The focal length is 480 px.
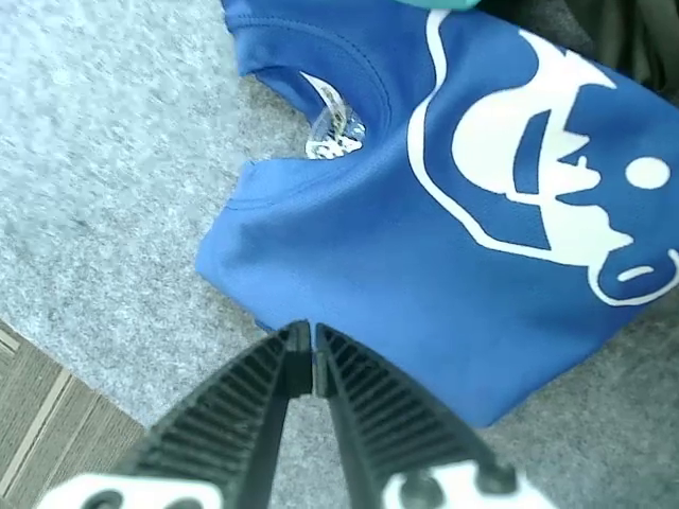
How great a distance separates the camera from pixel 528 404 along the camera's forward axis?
22.7 cm

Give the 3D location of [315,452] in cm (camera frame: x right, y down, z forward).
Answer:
(-1.1, 10.3, 25.1)

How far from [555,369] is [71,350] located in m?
0.25

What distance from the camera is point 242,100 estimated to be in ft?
0.79

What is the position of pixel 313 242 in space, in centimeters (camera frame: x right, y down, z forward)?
(-1.0, -0.6, 19.8)

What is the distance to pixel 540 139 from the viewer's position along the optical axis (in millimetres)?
162

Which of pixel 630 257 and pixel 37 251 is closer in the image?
pixel 630 257

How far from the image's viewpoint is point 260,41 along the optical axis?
0.21m

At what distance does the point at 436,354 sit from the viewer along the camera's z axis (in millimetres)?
197

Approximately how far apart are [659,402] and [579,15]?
17.5cm

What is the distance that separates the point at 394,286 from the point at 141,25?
18.8 centimetres

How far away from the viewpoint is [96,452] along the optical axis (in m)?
1.06

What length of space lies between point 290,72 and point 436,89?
0.08m

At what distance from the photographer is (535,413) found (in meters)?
0.23

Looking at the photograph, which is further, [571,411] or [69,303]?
[69,303]

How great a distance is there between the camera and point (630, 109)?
6.03 inches

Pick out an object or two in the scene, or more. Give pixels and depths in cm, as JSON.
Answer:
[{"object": "wooden floor", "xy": [44, 424], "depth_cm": 106.8}, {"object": "blue shirt", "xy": [468, 244], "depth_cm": 18.5}]
